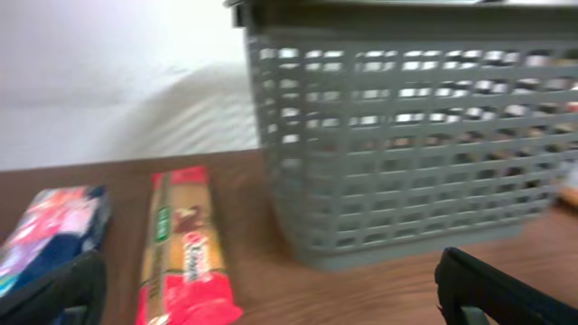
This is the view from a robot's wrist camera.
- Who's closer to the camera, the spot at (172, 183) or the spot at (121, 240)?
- Between the spot at (172, 183) and the spot at (121, 240), the one closer to the camera is the spot at (121, 240).
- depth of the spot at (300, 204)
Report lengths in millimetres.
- The spot at (300, 204) sits 282 mm from the camera.
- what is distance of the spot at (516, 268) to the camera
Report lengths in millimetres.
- The spot at (516, 268) is at a depth of 344 mm.
